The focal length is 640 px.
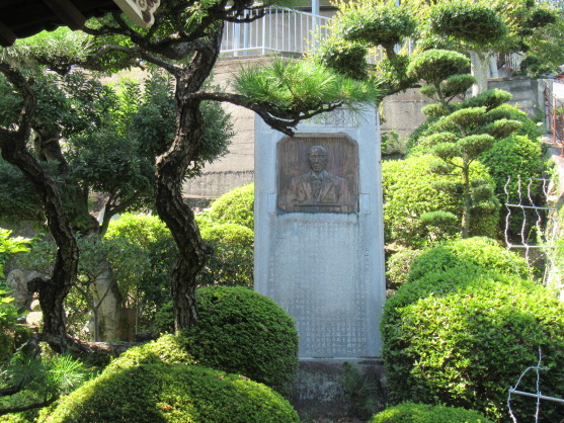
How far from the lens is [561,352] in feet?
16.8

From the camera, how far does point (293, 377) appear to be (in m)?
5.41

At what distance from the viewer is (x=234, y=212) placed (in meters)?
9.47

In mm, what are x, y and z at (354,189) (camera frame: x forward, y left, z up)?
(7074, -807, 241)

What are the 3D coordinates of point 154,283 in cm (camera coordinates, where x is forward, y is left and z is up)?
(756, 151, -86)

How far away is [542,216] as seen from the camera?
9.48 m

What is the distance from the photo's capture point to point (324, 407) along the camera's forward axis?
6.11 m

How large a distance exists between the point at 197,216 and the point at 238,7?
17.0 feet

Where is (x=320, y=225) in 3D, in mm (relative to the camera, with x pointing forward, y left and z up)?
(6982, -420, -150)

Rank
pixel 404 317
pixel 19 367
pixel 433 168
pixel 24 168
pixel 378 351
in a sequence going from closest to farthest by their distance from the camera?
pixel 19 367 < pixel 24 168 < pixel 404 317 < pixel 378 351 < pixel 433 168

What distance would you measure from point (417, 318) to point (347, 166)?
2240mm

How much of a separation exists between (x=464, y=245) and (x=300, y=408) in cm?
240

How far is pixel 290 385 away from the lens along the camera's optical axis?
5.46m

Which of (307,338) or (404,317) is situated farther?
(307,338)

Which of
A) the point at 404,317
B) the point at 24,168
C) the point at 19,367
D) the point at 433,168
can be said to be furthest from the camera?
the point at 433,168

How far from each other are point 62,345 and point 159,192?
61.3 inches

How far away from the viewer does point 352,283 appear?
685cm

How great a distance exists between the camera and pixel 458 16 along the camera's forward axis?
9900 millimetres

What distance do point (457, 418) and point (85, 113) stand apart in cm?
545

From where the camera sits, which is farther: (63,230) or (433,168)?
(433,168)

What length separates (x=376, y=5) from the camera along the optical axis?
999 centimetres

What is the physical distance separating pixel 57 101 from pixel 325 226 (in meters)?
3.30
